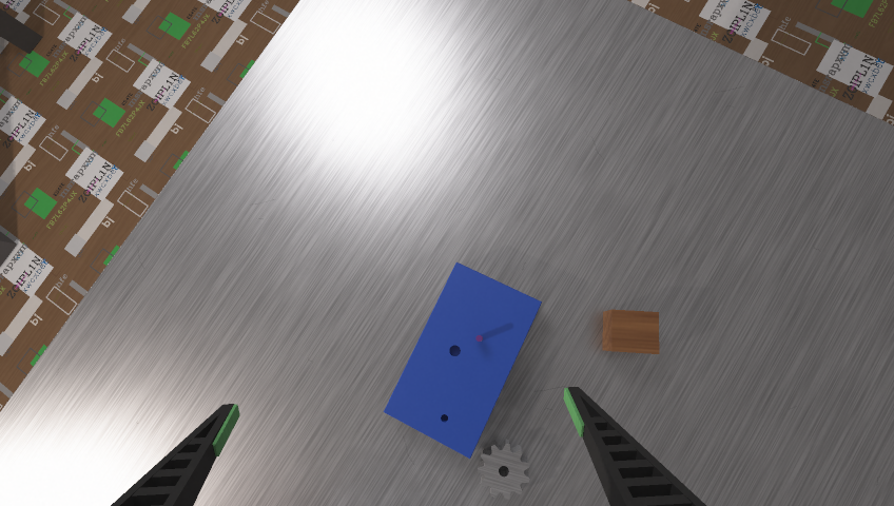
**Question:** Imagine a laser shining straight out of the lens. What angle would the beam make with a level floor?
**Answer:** Approx. 78°.

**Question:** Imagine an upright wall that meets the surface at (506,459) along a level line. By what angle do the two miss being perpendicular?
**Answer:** Approx. 0°.

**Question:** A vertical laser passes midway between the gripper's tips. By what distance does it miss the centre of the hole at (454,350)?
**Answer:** Approx. 1.2 centimetres.

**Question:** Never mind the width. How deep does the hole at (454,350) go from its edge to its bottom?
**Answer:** Approx. 0.6 centimetres.

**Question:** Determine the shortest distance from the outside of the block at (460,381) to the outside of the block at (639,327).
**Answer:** Approx. 4.9 centimetres.

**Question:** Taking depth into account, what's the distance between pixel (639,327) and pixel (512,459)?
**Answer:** Approx. 13.0 centimetres.

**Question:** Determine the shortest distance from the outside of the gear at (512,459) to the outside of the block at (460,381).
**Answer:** Approx. 0.6 centimetres.

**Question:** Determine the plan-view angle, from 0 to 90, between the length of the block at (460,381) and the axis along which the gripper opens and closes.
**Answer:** Approx. 61°.

